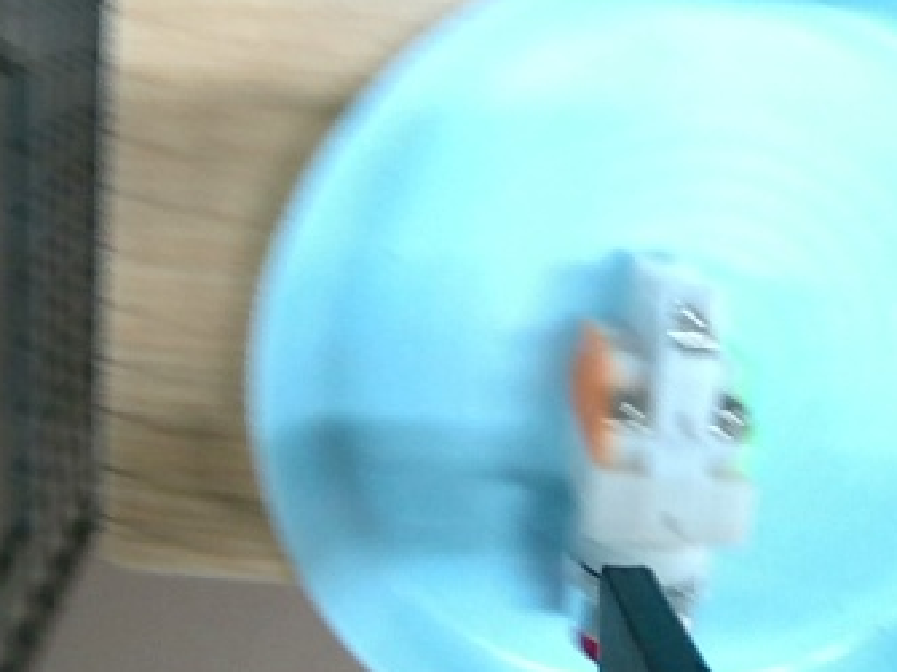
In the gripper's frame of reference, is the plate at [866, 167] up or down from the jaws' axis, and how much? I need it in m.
Move 0.065 m up.

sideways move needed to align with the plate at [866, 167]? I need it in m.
About 0.116 m right, I think.

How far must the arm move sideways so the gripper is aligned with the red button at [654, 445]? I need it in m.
My estimate is 0.064 m right.

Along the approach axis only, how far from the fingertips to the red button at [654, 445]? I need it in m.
Roughly 0.030 m ahead of the tips.

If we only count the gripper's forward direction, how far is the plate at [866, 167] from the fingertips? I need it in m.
The plate at [866, 167] is 0.059 m ahead.

